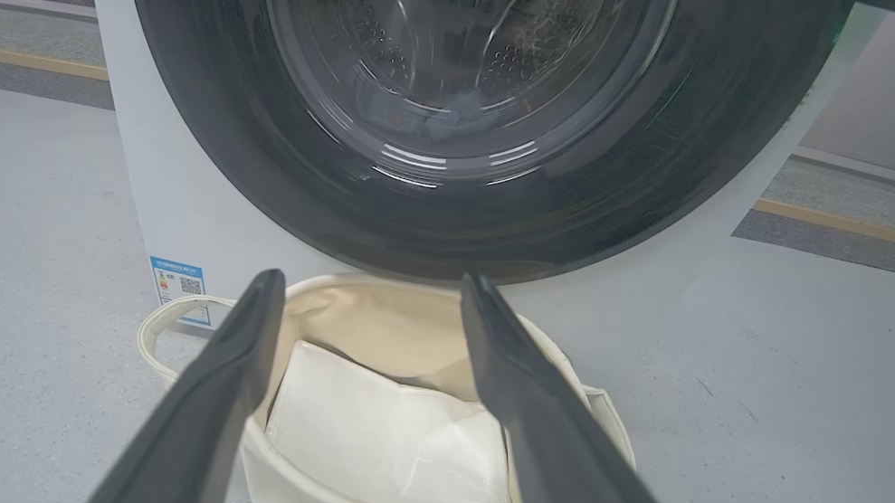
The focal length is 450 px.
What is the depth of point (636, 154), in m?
0.342
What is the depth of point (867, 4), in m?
0.280
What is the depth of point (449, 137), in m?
0.426
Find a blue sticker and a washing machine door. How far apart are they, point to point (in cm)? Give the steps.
Blue sticker: at (180, 282), depth ≈ 56.4 cm
Washing machine door: at (751, 83), depth ≈ 29.1 cm
Offset across the image ≈ 53.3 cm
Depth offset = 56.4 − 29.1 = 27.3 cm
Total distance = √(offset across the image² + depth offset²) = √(53.3² + 27.3²) = 59.9 cm
